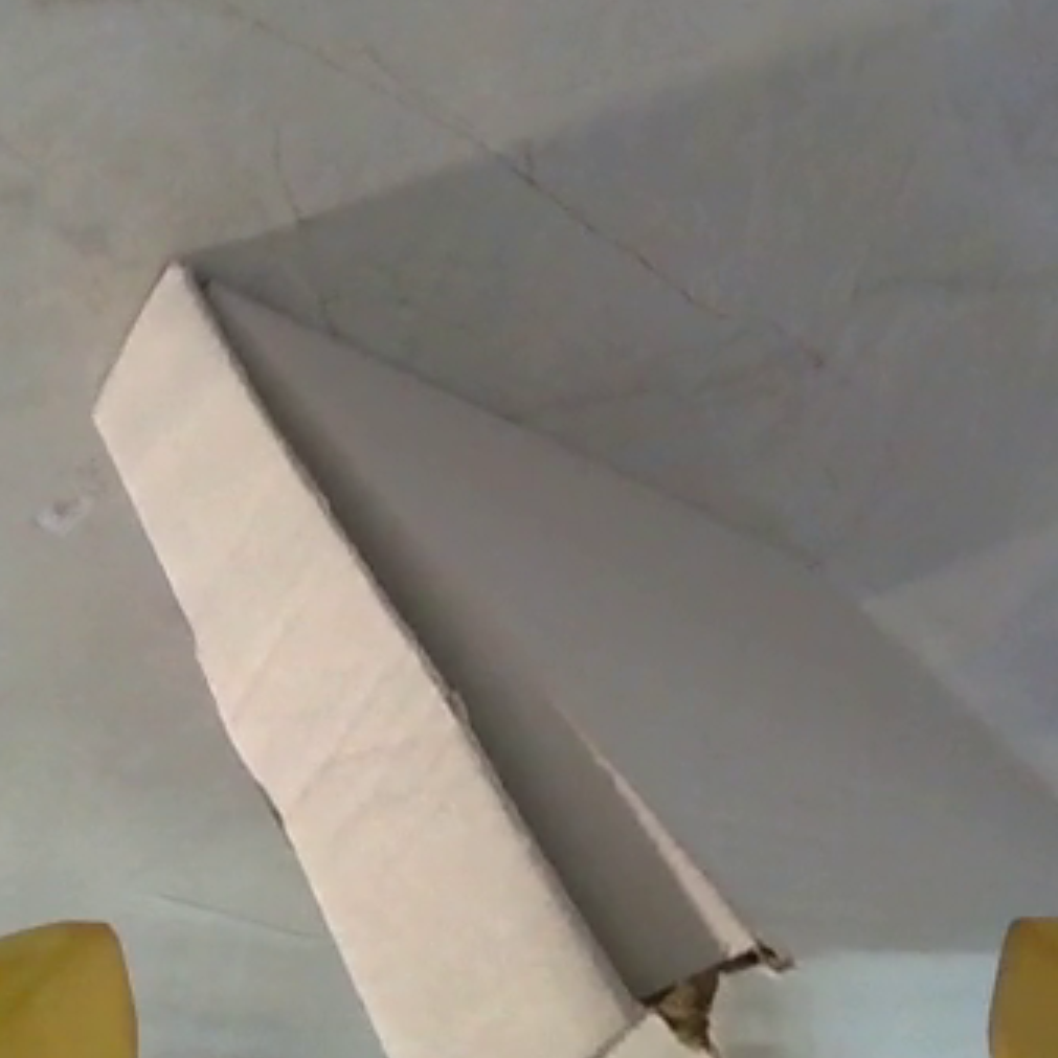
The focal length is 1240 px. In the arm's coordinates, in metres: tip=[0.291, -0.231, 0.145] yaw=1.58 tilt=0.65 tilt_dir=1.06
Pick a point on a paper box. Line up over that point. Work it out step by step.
Paper box: at (670, 868)
Spot straight below the gripper: (53, 254)
Offset right in the image ≈ 0.016 m
Offset up in the image ≈ -0.007 m
Image right, in the arm's axes = (cos(yaw), sin(yaw)) = (cos(1.58), sin(1.58)) = (-0.009, 1.000)
Image up, in the arm's axes = (-sin(yaw), cos(yaw)) = (-1.000, -0.009)
Move = offset right · image right + offset up · image up = 0.016 · (-0.009, 1.000) + (-0.007) · (-1.000, -0.009) = (0.007, 0.016) m
Goal = tip + move = (0.291, -0.231) + (0.007, 0.016) = (0.298, -0.215) m
Distance to move = √(0.007² + 0.016²) = 0.017 m
Lined up before the move (within 0.02 m)? 0.017 < 0.02, so yes
